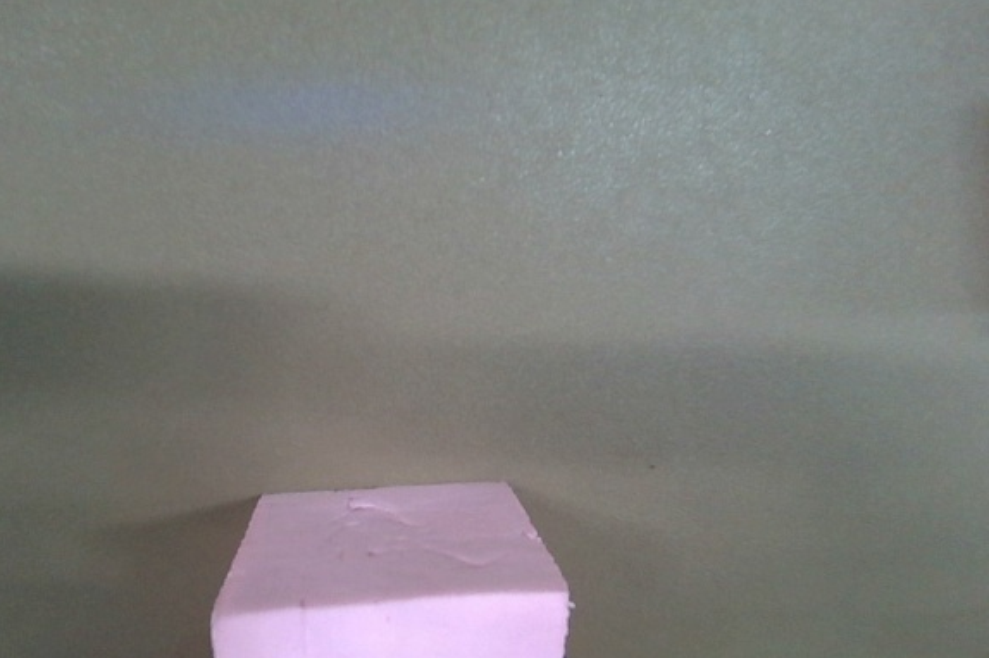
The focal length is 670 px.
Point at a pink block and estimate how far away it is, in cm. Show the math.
Pixel: (390, 620)
Endpoints: (214, 653), (562, 653)
Size in pixels = 562 - 214 = 348 px
Actual size ≈ 5.8 cm
Distance = focal length · actual size / size in pixels = 670 · 5.8 / 348 = 11.2 cm
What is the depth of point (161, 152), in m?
0.14
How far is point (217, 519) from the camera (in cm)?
17.0
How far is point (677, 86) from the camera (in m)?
0.15
